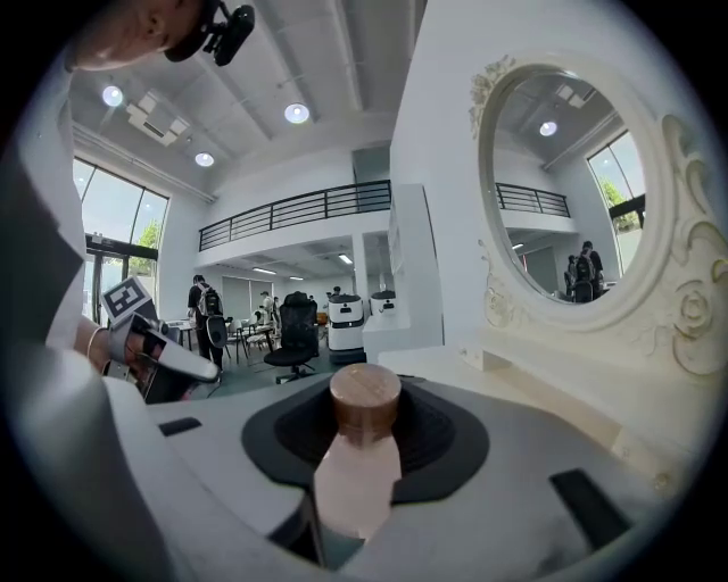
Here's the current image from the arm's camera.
The range from the camera to the point at [327, 359] is 274 cm.
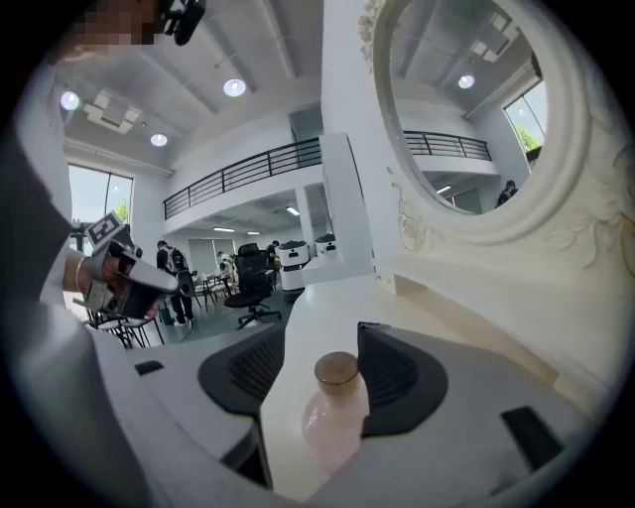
The range from the camera to the point at [370, 300] is 41 cm.
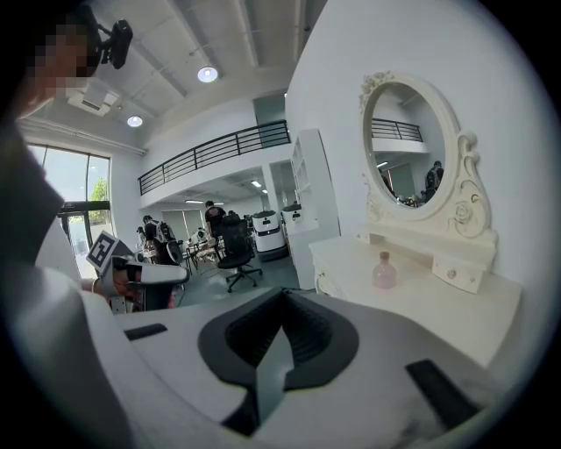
The range from the camera to the point at [194, 195] is 475 cm.
